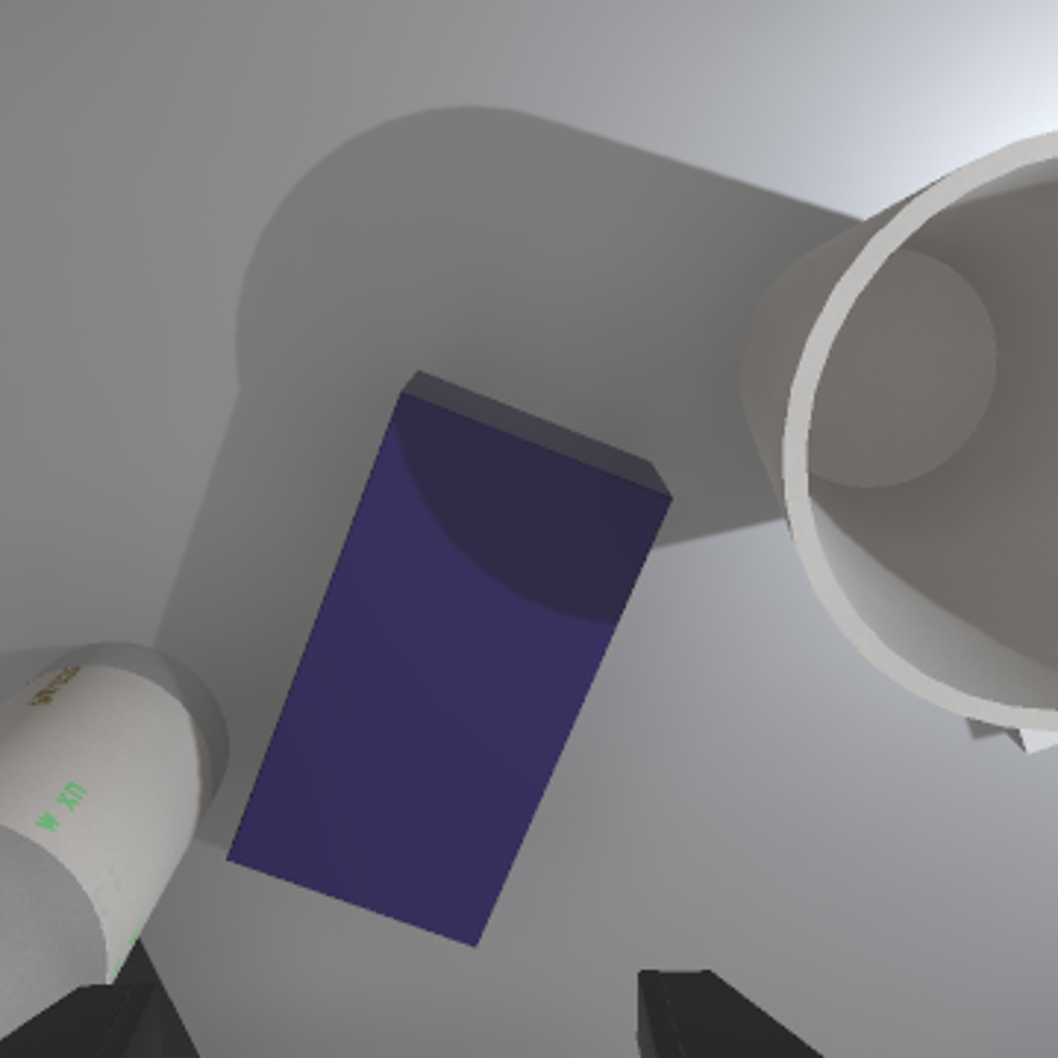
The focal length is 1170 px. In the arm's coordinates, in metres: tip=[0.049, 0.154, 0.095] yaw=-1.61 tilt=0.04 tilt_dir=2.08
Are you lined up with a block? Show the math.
Block: pixel (448, 659)
Going straight down, the gripper lands at: (461, 617)
Offset right in the image ≈ -0.003 m
Offset up in the image ≈ -0.008 m
Image right, in the arm's axes = (cos(yaw), sin(yaw)) = (cos(-1.61), sin(-1.61)) = (-0.039, -0.999)
Image up, in the arm's axes = (-sin(yaw), cos(yaw)) = (0.999, -0.039)
Move = offset right × image right + offset up × image up = -0.003 × (-0.039, -0.999) + (-0.008) × (0.999, -0.039) = (-0.008, 0.003) m
Goal = tip + move = (0.049, 0.154) + (-0.008, 0.003) = (0.041, 0.157) m
Distance to move = √((-0.008)² + 0.003²) = 0.009 m
Lined up (within 0.02 m)? 0.009 < 0.02, so yes
